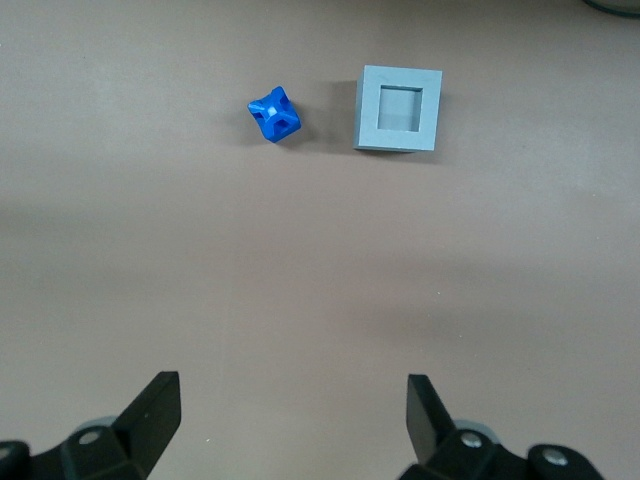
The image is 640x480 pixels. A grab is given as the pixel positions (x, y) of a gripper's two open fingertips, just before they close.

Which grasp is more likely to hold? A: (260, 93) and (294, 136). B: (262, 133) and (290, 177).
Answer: A

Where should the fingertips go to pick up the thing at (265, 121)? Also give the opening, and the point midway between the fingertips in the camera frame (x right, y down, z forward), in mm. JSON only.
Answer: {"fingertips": [[251, 130], [300, 102]], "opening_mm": 67, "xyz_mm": [-58, -149, 460]}

